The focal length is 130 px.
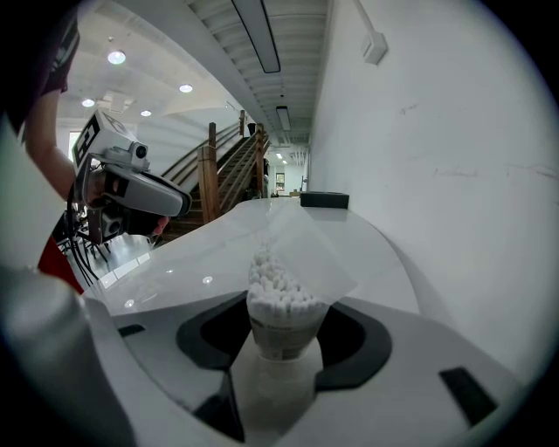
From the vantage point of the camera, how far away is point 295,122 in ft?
9.31

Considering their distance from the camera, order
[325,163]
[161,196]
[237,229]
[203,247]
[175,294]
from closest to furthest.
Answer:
[161,196], [175,294], [203,247], [237,229], [325,163]

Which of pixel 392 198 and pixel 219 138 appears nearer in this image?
pixel 392 198

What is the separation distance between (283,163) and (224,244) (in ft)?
13.22

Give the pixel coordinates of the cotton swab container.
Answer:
(282, 325)

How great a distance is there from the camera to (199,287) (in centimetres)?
14.8

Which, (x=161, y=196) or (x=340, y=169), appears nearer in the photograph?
(x=161, y=196)

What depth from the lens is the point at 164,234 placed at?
6.089 feet

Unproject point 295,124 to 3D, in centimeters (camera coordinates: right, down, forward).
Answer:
(36.9, -275.7, 294.5)

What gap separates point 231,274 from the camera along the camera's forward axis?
0.18 meters

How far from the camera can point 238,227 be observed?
0.37 meters

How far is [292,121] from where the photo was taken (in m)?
2.81

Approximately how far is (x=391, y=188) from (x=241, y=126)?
16.916 ft

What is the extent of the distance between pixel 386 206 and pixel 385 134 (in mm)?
208

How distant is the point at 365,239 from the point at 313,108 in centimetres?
313.9

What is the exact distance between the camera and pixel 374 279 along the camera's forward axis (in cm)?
15.9

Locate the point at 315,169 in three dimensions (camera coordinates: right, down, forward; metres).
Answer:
(0.526, -0.906, 1.900)

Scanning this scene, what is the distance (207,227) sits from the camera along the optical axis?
14.41 inches
